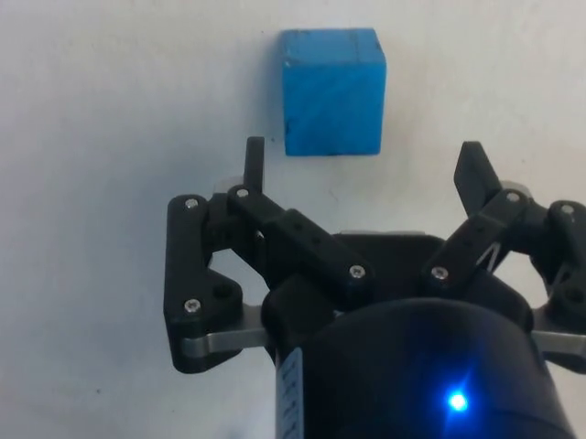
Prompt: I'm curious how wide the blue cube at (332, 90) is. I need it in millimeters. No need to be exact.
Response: About 48 mm.

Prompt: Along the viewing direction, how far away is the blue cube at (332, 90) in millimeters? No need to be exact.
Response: It's about 264 mm away.

